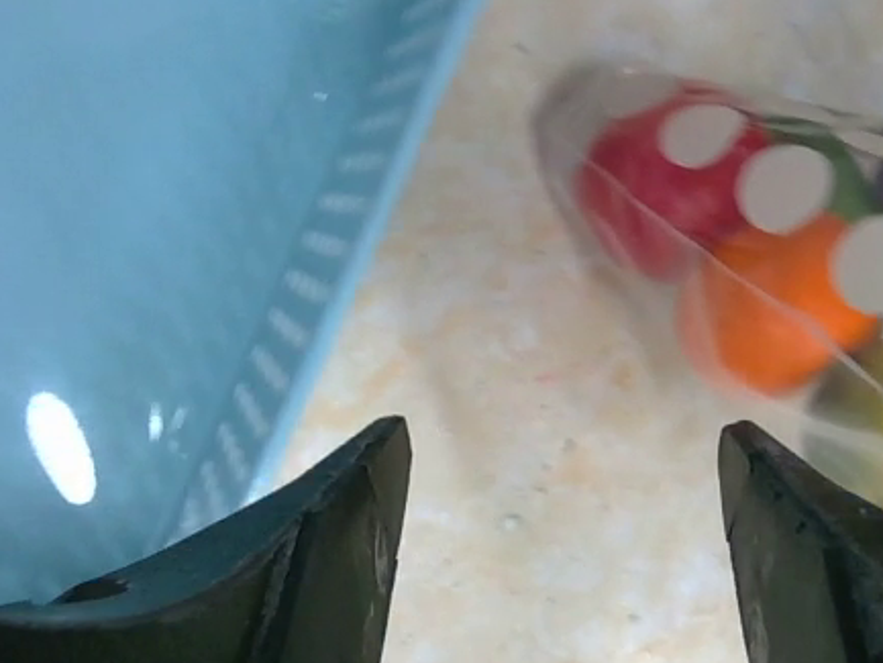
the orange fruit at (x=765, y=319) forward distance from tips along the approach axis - 8.4 cm
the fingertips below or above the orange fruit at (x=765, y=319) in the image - Below
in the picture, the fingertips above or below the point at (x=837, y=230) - Below
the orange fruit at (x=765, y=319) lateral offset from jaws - Right by 6.2 cm
